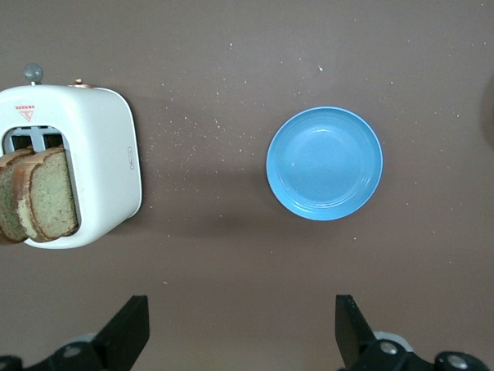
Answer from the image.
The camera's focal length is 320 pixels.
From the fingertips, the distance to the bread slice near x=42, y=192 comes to 32cm.
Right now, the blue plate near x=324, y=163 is 42cm from the gripper tips.
